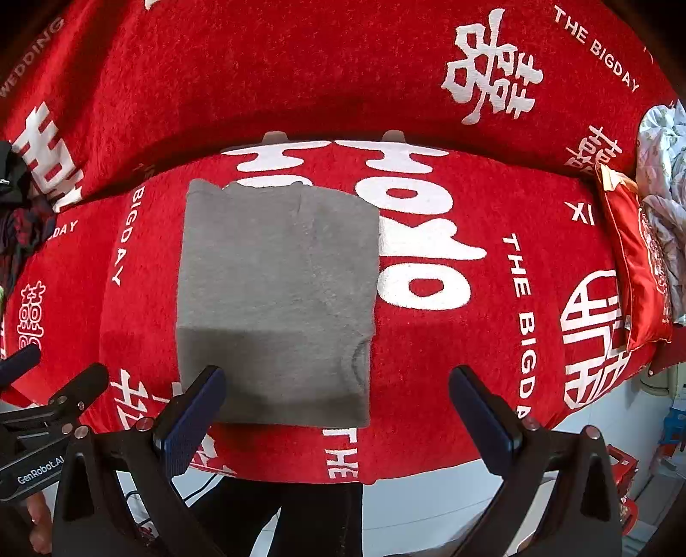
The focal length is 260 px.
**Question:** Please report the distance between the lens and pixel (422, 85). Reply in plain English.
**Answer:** Pixel (422, 85) sits 0.229m from the camera.

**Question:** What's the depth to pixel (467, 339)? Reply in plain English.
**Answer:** Judging by eye, pixel (467, 339) is 0.281m from the camera.

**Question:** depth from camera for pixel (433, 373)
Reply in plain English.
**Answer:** From the lens, pixel (433, 373) is about 0.271m away.

